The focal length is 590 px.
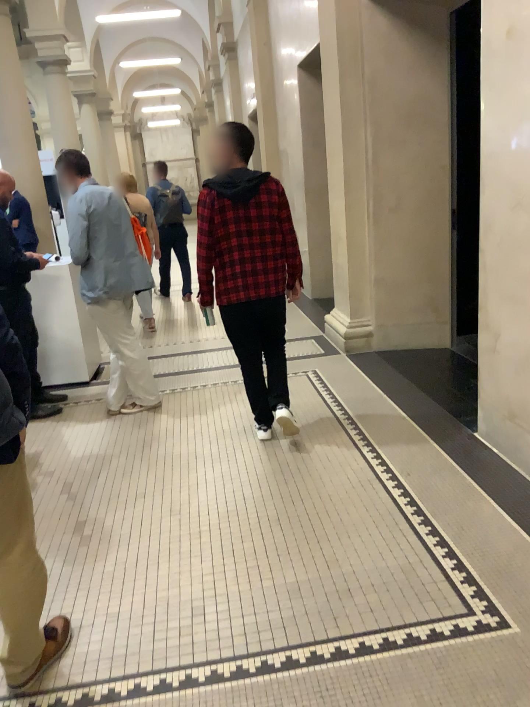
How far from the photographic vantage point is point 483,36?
103 inches

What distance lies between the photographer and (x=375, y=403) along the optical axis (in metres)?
3.91

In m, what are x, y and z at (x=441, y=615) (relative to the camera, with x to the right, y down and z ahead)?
(0.59, 0.89, 2.00)

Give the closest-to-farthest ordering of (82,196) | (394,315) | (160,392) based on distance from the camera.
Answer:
(82,196) → (160,392) → (394,315)

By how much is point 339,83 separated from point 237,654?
413cm

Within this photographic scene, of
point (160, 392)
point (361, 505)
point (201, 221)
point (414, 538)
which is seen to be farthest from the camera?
point (160, 392)

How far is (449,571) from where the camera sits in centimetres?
220

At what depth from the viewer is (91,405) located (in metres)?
4.37

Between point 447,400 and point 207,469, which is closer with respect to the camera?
point 207,469

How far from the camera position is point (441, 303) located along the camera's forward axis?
4.91 meters

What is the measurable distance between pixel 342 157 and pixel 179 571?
353 centimetres

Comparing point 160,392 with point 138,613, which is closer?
point 138,613

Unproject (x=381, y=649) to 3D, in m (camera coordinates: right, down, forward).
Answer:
(0.37, 0.95, 1.89)

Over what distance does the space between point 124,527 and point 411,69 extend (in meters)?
3.77

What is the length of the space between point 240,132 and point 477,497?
216 centimetres

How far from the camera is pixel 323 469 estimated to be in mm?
3098

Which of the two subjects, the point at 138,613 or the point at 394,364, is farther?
the point at 394,364

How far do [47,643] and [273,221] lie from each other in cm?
217

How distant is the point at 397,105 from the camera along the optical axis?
447cm

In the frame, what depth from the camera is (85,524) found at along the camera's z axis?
2750 mm

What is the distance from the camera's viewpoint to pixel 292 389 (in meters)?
4.36

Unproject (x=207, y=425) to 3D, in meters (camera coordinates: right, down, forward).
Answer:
(-0.38, 0.48, 3.83)

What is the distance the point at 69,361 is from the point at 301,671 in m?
3.48
